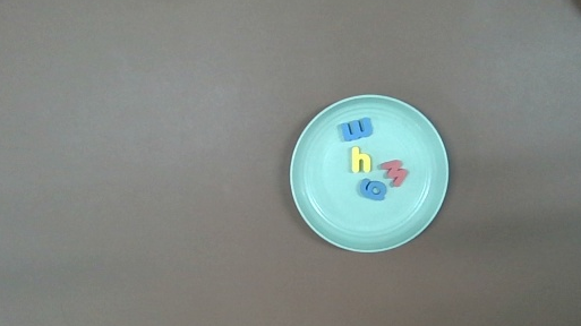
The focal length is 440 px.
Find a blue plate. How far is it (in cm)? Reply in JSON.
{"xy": [367, 207], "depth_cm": 58.3}
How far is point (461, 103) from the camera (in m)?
0.561
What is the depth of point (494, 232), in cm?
58.7
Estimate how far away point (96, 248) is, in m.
0.615
